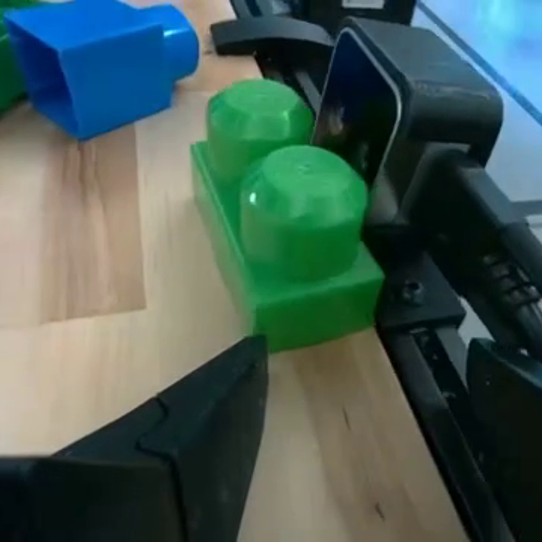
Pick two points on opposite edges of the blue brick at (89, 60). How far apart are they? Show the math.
True size: about 5.7 cm
Edges: (26, 83), (190, 25)
Size in pixels = sqrt((190 - 26)^2 + (83 - 25)^2) = 174 px
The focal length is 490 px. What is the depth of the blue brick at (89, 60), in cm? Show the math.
Depth = focal length * true size / size in pixels = 490 * 5.7 / 174 = 16.1 cm
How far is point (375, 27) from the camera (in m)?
0.115
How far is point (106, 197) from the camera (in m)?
0.140
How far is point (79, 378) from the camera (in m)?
0.101
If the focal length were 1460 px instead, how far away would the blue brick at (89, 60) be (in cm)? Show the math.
Depth = focal length * true size / size in pixels = 1460 * 5.7 / 174 = 47.8 cm
